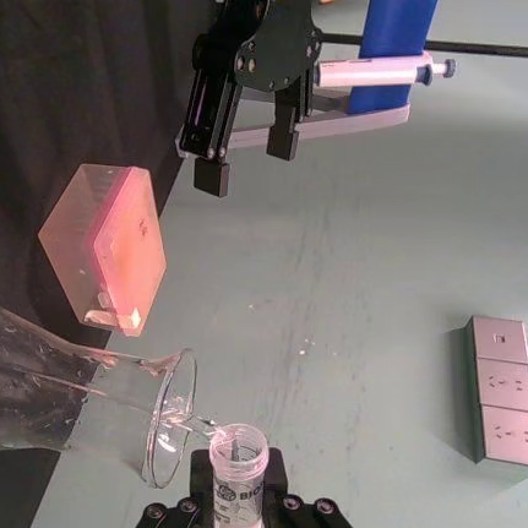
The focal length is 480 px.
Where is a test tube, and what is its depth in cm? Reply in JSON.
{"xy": [239, 446], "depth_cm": 15.0}
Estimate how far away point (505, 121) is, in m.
1.150
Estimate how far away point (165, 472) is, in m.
0.142
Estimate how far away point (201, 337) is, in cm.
87.3
